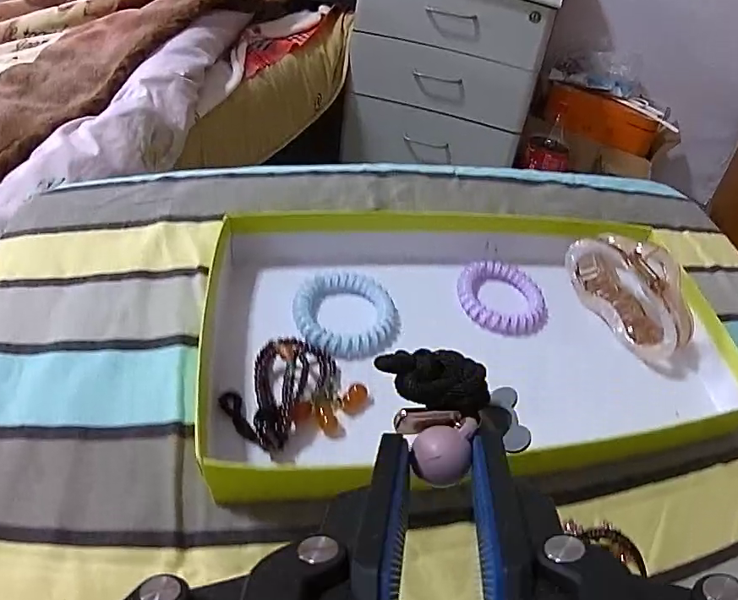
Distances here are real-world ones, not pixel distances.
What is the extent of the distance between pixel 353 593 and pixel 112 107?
615 millimetres

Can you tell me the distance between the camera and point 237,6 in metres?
0.810

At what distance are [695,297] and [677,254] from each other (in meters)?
0.096

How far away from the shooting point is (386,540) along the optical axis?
0.080 m

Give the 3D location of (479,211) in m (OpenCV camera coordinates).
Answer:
(0.077, -0.063, 0.359)

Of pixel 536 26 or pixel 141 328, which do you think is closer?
pixel 141 328

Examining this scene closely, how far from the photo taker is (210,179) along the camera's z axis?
1.169 ft

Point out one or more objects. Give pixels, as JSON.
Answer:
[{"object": "tray", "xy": [358, 475]}, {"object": "lilac-beaded black hair tie", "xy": [442, 401]}]

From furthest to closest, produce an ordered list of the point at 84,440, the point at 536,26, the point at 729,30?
the point at 729,30 > the point at 536,26 > the point at 84,440

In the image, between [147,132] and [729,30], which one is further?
[729,30]

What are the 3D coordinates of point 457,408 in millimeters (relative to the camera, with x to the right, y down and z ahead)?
(22, 27, 125)

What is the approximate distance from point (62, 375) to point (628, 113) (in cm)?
124.2

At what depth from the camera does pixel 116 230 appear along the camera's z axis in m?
0.309

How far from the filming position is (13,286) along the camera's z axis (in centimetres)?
26.7

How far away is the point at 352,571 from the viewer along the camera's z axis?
0.073m

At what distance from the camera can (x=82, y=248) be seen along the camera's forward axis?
29.5 centimetres

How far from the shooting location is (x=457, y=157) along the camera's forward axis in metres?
1.070

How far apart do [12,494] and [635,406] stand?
30.9cm
